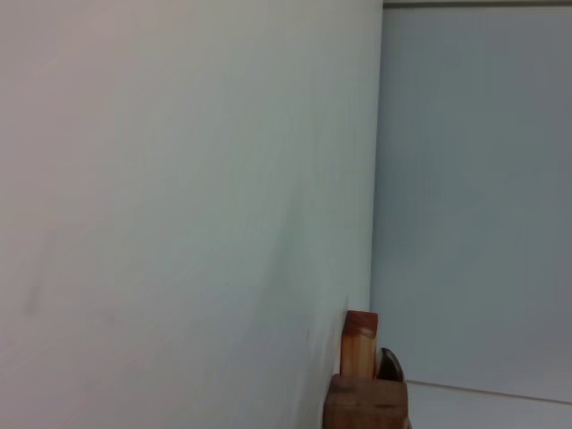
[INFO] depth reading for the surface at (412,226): 0.496 metres.
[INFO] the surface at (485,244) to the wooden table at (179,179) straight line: No wooden table visible.
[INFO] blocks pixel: (359,343)
